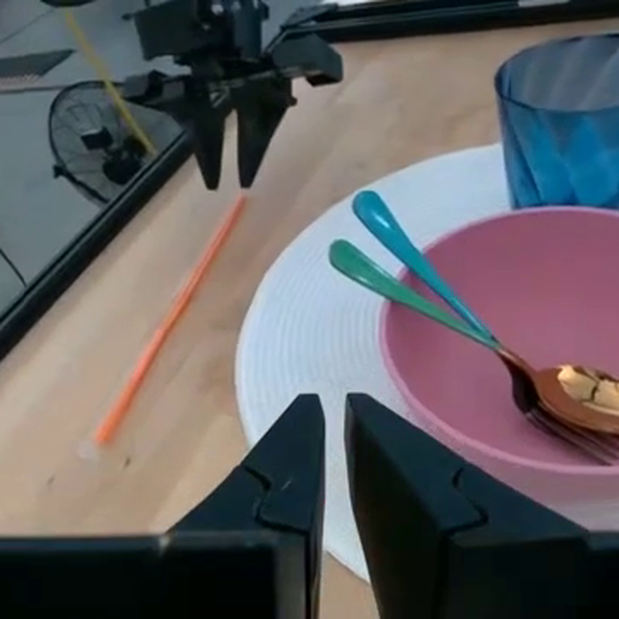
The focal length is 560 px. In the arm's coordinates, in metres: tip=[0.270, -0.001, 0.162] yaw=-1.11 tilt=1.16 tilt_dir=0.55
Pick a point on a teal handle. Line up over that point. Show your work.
Teal handle: pixel (368, 207)
Going straight down, the gripper lands: below the picture
Error right in the picture: about 0.021 m
Error up in the picture: about 0.171 m
Picture right, in the arm's axes = (cos(yaw), sin(yaw)) = (cos(-1.11), sin(-1.11)) = (0.445, -0.896)
Picture up, in the arm's axes = (-sin(yaw), cos(yaw)) = (0.896, 0.445)
Move = error right * picture right + error up * picture up = 0.021 * (0.445, -0.896) + 0.171 * (0.896, 0.445) = (0.163, 0.057) m
Target = tip + move = (0.270, -0.001) + (0.163, 0.057) = (0.433, 0.056) m
Length of the move = sqrt(0.163^2 + 0.057^2) = 0.173 m
Lined up already (within 0.02 m)? 0.173 >= 0.02, so no
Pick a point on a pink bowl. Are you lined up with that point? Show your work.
Pink bowl: pixel (599, 291)
Going straight down, the gripper lands: below the picture
Error right in the picture: about 0.127 m
Error up in the picture: about 0.142 m
Picture right, in the arm's axes = (cos(yaw), sin(yaw)) = (cos(-1.11), sin(-1.11)) = (0.445, -0.896)
Picture up, in the arm's axes = (-sin(yaw), cos(yaw)) = (0.896, 0.445)
Move = error right * picture right + error up * picture up = 0.127 * (0.445, -0.896) + 0.142 * (0.896, 0.445) = (0.184, -0.051) m
Target = tip + move = (0.270, -0.001) + (0.184, -0.051) = (0.454, -0.052) m
Length of the move = sqrt(0.184^2 + (-0.051)^2) = 0.191 m
Lined up (within 0.02 m)? 0.191 >= 0.02, so no
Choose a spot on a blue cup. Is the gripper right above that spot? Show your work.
Blue cup: pixel (587, 86)
Going straight down, the gripper lands: below the picture
Error right in the picture: about 0.155 m
Error up in the picture: about 0.252 m
Picture right, in the arm's axes = (cos(yaw), sin(yaw)) = (cos(-1.11), sin(-1.11)) = (0.445, -0.896)
Picture up, in the arm's axes = (-sin(yaw), cos(yaw)) = (0.896, 0.445)
Move = error right * picture right + error up * picture up = 0.155 * (0.445, -0.896) + 0.252 * (0.896, 0.445) = (0.295, -0.027) m
Target = tip + move = (0.270, -0.001) + (0.295, -0.027) = (0.565, -0.028) m
Length of the move = sqrt(0.295^2 + (-0.027)^2) = 0.296 m
Lined up (within 0.02 m)? 0.296 >= 0.02, so no
